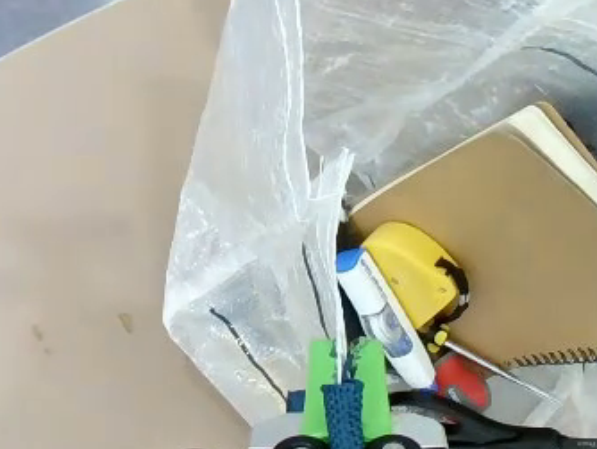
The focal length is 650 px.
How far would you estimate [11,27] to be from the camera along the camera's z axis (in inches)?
49.21

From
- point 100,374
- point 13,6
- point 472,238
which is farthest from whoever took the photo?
point 13,6

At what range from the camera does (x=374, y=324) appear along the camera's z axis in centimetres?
30.4

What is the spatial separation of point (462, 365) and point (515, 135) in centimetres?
20.4

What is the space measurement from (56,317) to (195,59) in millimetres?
185

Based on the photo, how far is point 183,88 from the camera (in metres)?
0.402

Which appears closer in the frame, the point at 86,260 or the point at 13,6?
the point at 86,260

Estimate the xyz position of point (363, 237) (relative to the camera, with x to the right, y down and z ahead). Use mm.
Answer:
(32, 6, 317)

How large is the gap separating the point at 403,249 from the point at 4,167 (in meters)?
0.258

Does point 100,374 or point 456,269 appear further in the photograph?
point 100,374

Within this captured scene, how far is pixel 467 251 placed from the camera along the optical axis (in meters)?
0.273

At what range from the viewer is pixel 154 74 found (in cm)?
40.1

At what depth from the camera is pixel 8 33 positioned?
4.096ft

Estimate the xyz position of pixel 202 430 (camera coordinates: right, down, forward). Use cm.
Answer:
(-6.2, 12.9, 39.4)

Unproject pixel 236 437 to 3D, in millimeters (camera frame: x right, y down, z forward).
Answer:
(-41, 134, 395)

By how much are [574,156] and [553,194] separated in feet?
0.057

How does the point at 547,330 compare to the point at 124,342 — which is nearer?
the point at 547,330

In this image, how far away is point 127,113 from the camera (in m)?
0.398

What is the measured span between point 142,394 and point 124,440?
0.033 meters

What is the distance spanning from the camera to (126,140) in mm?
397

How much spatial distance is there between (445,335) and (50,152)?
0.265 m

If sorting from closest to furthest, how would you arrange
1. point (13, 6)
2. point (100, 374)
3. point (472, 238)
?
point (472, 238), point (100, 374), point (13, 6)

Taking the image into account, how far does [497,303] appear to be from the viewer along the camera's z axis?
291 mm
